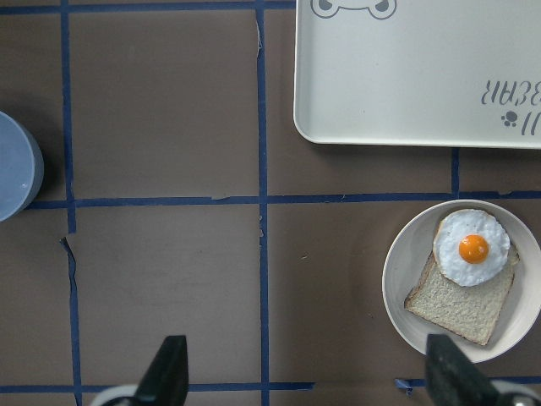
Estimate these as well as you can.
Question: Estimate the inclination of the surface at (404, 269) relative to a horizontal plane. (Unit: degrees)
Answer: 12

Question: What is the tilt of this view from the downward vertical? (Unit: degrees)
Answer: 3

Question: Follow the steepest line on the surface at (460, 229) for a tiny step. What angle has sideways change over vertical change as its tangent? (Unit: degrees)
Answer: 81

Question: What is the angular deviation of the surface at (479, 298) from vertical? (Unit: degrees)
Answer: 88

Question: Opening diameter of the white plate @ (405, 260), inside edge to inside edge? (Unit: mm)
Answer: 194

